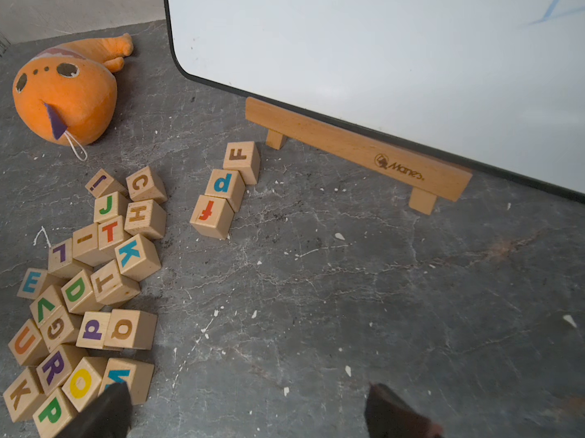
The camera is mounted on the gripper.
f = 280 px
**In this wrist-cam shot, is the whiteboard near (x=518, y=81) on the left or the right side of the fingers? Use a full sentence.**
To line up with the whiteboard near (x=518, y=81), the gripper must shift right.

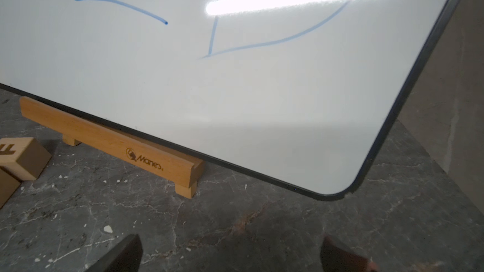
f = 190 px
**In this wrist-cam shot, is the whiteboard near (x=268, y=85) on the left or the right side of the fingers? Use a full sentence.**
To line up with the whiteboard near (x=268, y=85), the gripper must shift right.

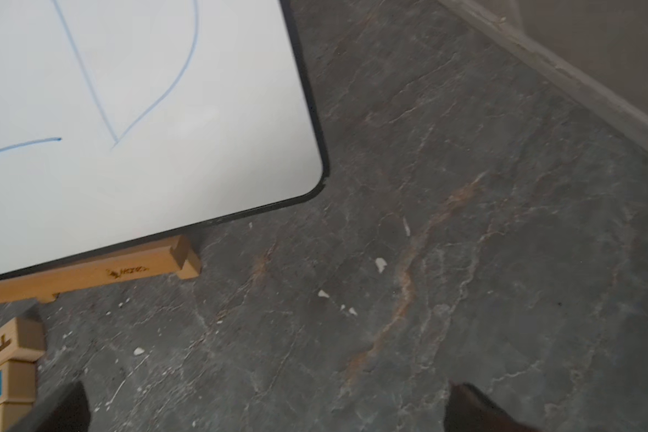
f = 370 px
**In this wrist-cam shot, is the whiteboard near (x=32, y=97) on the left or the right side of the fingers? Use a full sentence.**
To line up with the whiteboard near (x=32, y=97), the gripper must shift left.

